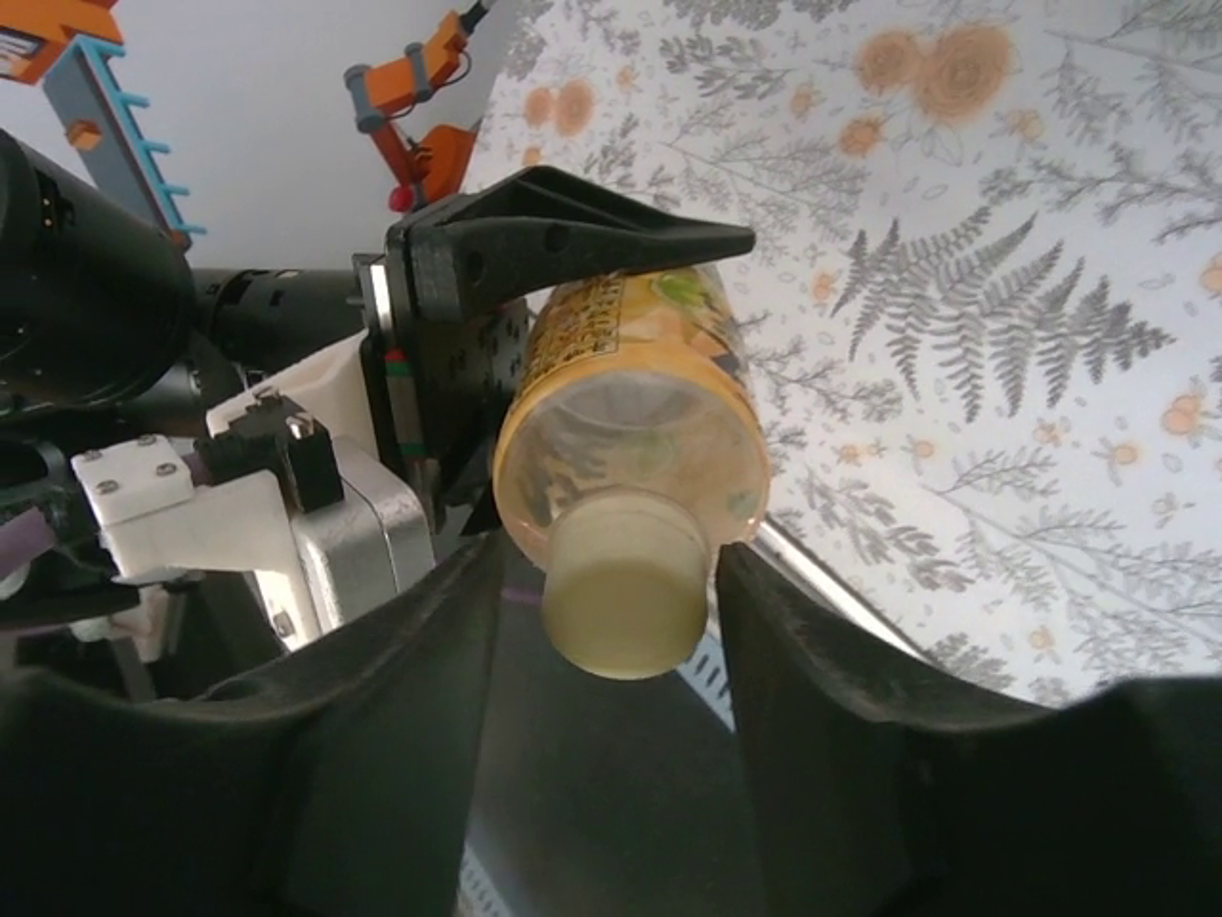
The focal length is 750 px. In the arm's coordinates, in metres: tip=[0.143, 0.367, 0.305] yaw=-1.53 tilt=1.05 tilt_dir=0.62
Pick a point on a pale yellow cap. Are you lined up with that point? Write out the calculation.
Pale yellow cap: at (621, 595)
Going straight down, the gripper lands at: (605, 552)
Error right in the image ≈ 0.015 m
Error up in the image ≈ -0.005 m
Image right, in the arm's axes = (cos(yaw), sin(yaw)) = (cos(-1.53), sin(-1.53)) = (0.041, -0.999)
Image up, in the arm's axes = (-sin(yaw), cos(yaw)) = (0.999, 0.041)
Move = error right × image right + error up × image up = 0.015 × (0.041, -0.999) + (-0.005) × (0.999, 0.041) = (-0.004, -0.015) m
Target = tip + move = (0.143, 0.367) + (-0.004, -0.015) = (0.139, 0.352) m
Length of the move = √((-0.004)² + (-0.015)²) = 0.016 m
Lined up (within 0.02 m)? 0.016 < 0.02, so yes
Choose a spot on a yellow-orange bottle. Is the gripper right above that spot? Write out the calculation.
Yellow-orange bottle: at (631, 365)
Going straight down, the gripper lands at: (605, 552)
Error right in the image ≈ 0.002 m
Error up in the image ≈ 0.037 m
Image right, in the arm's axes = (cos(yaw), sin(yaw)) = (cos(-1.53), sin(-1.53)) = (0.041, -0.999)
Image up, in the arm's axes = (-sin(yaw), cos(yaw)) = (0.999, 0.041)
Move = error right × image right + error up × image up = 0.002 × (0.041, -0.999) + 0.037 × (0.999, 0.041) = (0.037, 0.000) m
Target = tip + move = (0.143, 0.367) + (0.037, 0.000) = (0.180, 0.367) m
Length of the move = √(0.037² + 0.000²) = 0.037 m
Lined up (within 0.02 m)? 0.037 ≥ 0.02, so no
